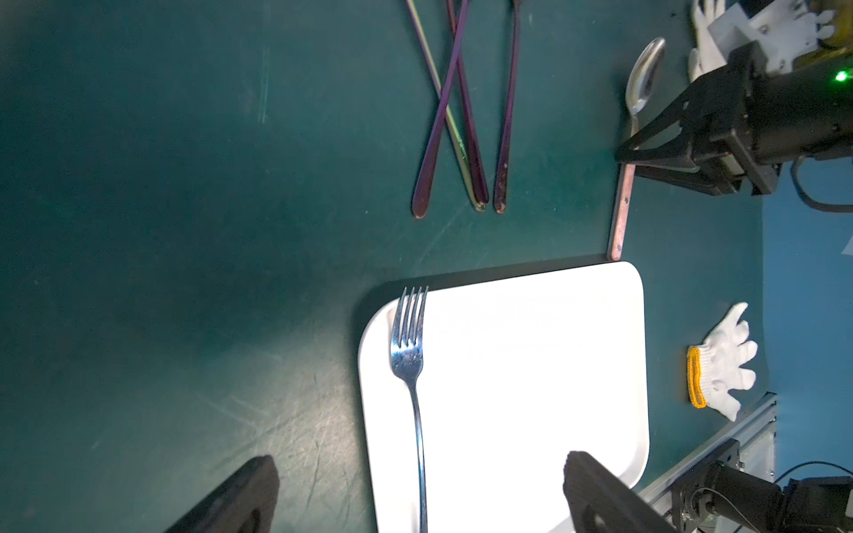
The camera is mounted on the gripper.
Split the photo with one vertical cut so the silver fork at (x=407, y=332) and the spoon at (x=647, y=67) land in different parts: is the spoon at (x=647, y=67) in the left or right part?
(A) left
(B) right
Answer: (B)
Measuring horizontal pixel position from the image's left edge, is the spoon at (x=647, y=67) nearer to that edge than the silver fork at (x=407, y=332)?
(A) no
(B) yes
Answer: (A)
